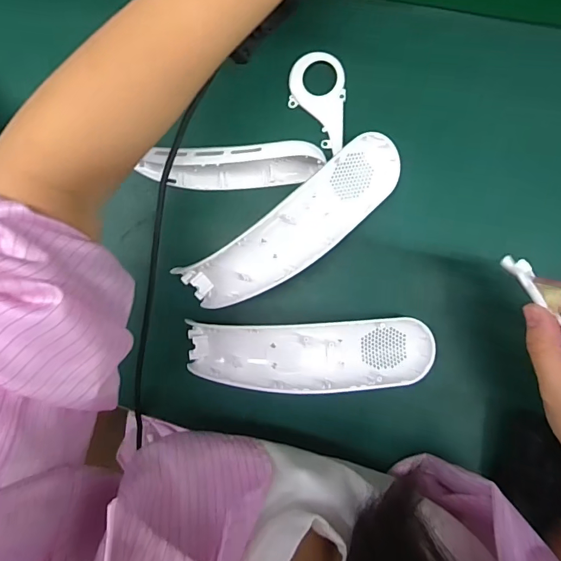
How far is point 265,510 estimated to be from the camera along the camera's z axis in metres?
0.245

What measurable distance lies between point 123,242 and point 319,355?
0.197 meters

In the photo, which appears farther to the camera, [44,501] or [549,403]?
[549,403]

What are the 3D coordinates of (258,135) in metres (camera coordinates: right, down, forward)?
(-0.019, -0.123, 0.368)

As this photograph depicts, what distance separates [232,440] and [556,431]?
20.7 cm

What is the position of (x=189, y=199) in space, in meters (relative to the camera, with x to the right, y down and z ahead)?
(-0.082, -0.073, 0.392)

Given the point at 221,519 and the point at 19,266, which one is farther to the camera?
the point at 221,519

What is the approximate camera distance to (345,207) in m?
0.344

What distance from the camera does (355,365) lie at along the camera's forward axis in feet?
1.127

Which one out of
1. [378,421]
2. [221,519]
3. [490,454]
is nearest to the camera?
[221,519]

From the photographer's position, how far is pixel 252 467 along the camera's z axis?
273 mm

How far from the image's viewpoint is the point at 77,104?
0.239m

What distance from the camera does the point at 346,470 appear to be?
0.981ft

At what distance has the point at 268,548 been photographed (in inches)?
9.04

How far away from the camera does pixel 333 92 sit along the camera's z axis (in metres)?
0.352

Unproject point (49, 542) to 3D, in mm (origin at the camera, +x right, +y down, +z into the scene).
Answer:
(-97, 110, 183)

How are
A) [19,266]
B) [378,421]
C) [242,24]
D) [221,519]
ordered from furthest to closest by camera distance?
[378,421] > [242,24] > [221,519] > [19,266]

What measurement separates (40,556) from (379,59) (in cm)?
40.6

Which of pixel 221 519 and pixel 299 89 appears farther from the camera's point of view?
pixel 299 89

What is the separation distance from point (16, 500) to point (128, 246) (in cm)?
24.3

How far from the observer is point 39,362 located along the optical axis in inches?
7.18

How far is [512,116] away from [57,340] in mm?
378

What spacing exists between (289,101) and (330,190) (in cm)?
8.6
